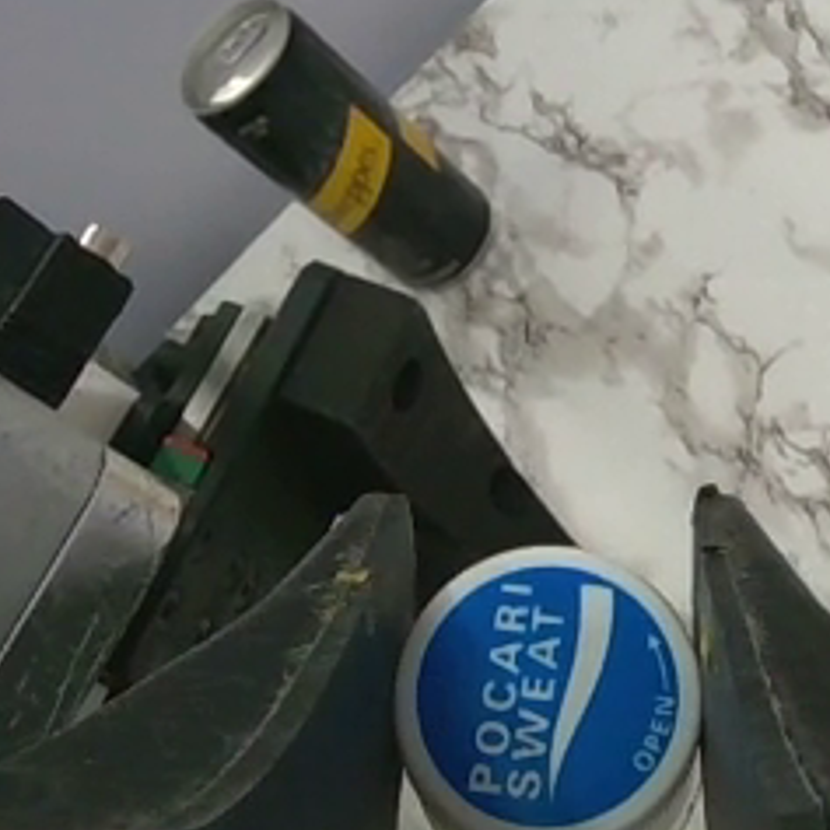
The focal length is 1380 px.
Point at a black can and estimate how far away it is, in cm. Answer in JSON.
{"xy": [271, 89], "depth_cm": 51.7}
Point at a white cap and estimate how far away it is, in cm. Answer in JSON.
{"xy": [544, 712], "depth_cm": 12.5}
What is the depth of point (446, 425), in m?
0.198
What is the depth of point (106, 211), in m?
0.707
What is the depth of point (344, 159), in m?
0.549
